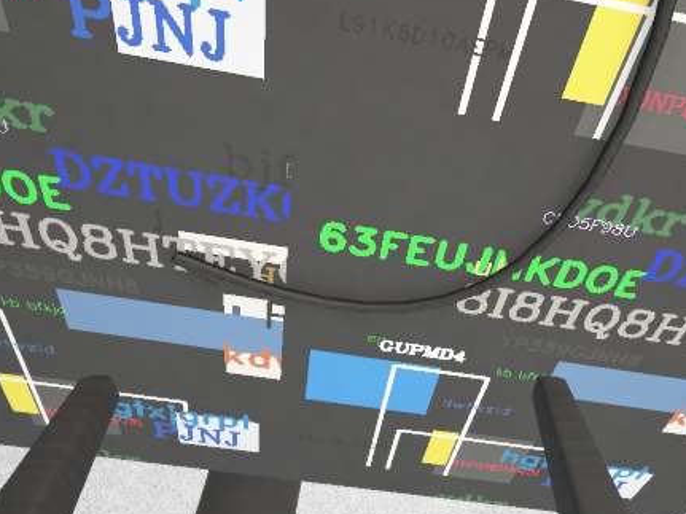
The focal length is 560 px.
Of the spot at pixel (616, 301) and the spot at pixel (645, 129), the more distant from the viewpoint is the spot at pixel (616, 301).
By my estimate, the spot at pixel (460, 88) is 15.8 centimeters from the camera.
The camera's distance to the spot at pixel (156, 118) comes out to 17.7 centimeters.
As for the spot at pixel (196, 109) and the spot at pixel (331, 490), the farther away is the spot at pixel (331, 490).
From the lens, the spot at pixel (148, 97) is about 17.3 centimeters away.
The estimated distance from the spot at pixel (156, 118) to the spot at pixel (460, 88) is 9.1 centimeters.
